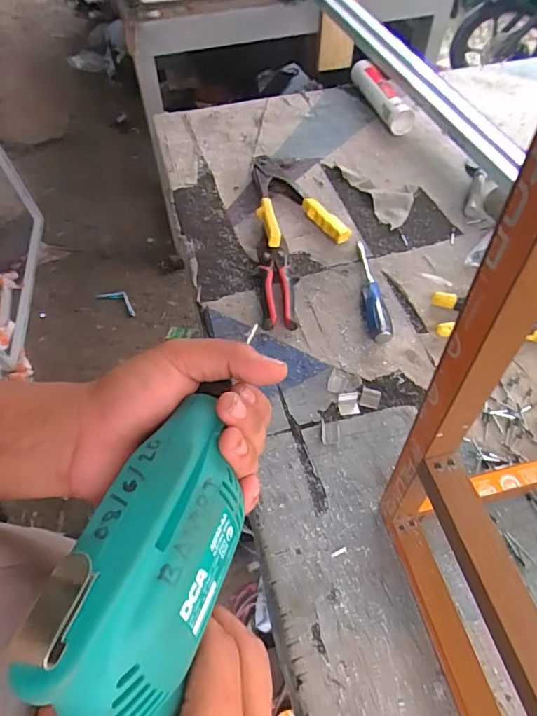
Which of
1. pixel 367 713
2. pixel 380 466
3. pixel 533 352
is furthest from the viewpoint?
pixel 533 352

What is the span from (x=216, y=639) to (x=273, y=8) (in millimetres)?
1546

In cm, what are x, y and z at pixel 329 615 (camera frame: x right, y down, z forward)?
(5.7, 23.8, 45.4)

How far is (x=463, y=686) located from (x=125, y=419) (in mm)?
385

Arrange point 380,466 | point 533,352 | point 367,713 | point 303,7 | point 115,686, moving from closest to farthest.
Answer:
point 115,686, point 367,713, point 380,466, point 533,352, point 303,7

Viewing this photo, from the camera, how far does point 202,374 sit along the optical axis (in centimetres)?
26.9

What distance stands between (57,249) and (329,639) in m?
1.805

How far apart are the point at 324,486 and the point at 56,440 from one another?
334 mm

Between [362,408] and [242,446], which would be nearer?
[242,446]

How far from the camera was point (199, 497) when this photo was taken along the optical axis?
0.221 m

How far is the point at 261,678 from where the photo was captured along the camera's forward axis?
23.2 cm

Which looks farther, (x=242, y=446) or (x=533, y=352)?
(x=533, y=352)

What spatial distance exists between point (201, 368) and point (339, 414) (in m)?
0.343

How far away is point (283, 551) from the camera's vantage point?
0.490 meters

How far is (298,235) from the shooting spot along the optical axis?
79.2 cm

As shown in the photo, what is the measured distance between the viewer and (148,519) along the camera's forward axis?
20.5 cm

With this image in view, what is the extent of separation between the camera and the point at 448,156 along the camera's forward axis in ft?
2.965

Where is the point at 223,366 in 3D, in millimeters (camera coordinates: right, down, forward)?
(-24, 5, 266)

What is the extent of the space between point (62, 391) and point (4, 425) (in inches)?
1.35

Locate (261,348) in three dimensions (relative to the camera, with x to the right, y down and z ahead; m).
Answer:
(-0.009, -0.012, 0.640)

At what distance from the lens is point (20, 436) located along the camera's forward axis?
263 mm

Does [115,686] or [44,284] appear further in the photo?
[44,284]

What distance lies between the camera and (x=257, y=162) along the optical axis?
0.880 meters
